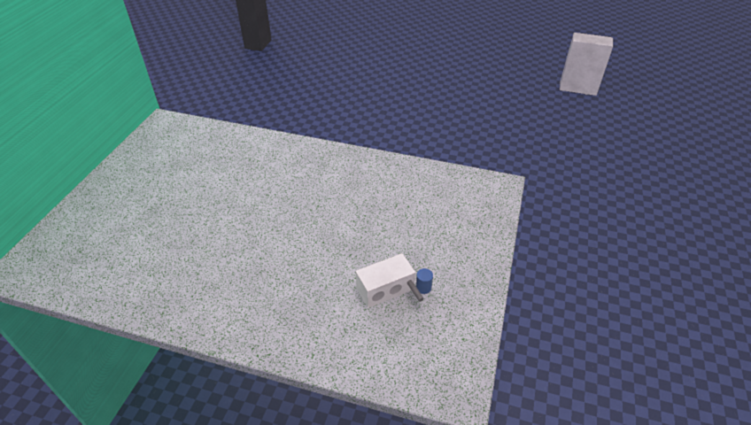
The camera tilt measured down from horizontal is 45°.
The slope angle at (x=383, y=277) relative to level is 0°.
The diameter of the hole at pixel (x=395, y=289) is 3 centimeters.
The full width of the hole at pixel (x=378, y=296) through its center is 3 centimeters.
